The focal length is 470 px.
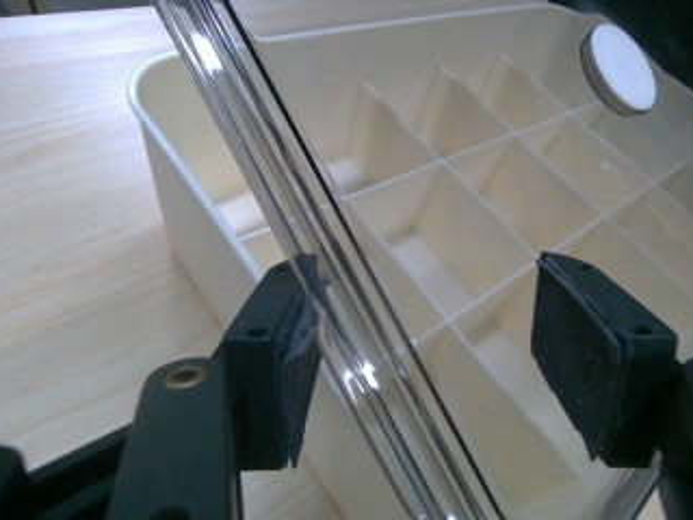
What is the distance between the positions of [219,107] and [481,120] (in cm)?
20.0

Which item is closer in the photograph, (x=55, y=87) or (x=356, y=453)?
(x=356, y=453)

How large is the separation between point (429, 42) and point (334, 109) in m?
0.066

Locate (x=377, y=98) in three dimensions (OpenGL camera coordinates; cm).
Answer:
(1.6, 8.0, -23.3)

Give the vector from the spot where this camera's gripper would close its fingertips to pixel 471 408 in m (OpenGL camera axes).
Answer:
(0.027, -0.047, -0.057)

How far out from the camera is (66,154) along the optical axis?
9.13 inches

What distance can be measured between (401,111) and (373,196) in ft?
0.307

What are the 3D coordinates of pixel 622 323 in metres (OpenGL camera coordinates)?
(0.043, -0.010, -0.070)

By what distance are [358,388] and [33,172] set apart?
21.0cm

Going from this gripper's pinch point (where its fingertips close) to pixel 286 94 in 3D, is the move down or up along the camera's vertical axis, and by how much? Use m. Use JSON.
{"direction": "up", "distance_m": 0.083}

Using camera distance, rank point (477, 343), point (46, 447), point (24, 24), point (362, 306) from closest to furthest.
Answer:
point (362, 306)
point (46, 447)
point (477, 343)
point (24, 24)

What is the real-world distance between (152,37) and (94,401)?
22.7 cm

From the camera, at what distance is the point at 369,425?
8.1cm

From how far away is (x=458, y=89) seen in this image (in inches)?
10.42

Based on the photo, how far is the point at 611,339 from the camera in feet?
0.227

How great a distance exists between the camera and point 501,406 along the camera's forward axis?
0.158 meters

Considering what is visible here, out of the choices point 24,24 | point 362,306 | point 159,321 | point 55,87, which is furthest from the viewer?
point 24,24

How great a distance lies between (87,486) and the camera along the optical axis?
63mm

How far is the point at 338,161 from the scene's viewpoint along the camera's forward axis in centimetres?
26.5

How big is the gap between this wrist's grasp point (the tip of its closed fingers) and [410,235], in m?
0.136

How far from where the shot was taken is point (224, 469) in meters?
0.053

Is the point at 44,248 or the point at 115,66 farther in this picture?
the point at 115,66

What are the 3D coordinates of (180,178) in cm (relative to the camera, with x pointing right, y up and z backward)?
(-5.0, 2.5, -14.8)

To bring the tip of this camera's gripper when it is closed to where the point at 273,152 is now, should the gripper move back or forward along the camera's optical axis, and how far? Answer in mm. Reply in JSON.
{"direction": "back", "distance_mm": 24}

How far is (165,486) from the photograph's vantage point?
0.051 m

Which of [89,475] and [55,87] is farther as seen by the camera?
[55,87]

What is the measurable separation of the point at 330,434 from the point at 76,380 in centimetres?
10.6
